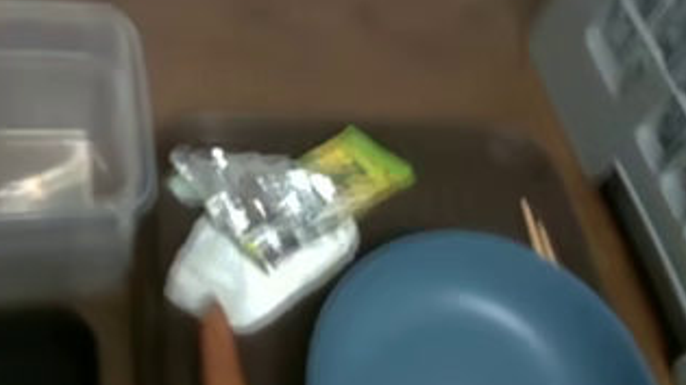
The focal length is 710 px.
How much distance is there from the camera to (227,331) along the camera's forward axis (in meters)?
0.386

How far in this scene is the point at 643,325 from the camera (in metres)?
0.482

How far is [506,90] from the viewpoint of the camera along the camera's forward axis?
1.930ft

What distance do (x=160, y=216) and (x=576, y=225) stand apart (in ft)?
0.952

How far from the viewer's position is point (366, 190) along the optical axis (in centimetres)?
45.1

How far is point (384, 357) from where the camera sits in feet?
1.353

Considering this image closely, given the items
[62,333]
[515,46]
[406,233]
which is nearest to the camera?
[62,333]

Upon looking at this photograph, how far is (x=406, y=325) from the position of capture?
424mm

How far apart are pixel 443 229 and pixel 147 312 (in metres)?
0.205

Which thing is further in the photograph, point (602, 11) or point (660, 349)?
point (602, 11)

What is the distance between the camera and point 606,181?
0.540 metres

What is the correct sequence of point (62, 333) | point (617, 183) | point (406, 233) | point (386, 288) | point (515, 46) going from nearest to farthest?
point (62, 333) → point (386, 288) → point (406, 233) → point (617, 183) → point (515, 46)

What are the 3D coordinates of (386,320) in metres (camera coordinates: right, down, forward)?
(0.026, 0.077, 0.417)

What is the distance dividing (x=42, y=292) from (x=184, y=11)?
26.2 centimetres

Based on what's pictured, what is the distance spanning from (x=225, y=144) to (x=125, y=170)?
0.129 meters

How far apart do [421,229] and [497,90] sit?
16.7 centimetres

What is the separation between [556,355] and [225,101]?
28.1 cm

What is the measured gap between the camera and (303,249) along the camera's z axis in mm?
415

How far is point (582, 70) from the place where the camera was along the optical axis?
1.835 feet

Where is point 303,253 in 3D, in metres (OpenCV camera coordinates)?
(-0.024, 0.037, 0.418)

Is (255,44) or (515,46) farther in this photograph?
(515,46)

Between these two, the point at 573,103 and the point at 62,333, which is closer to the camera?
the point at 62,333

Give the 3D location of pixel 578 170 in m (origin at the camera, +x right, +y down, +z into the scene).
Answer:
(0.181, -0.016, 0.553)
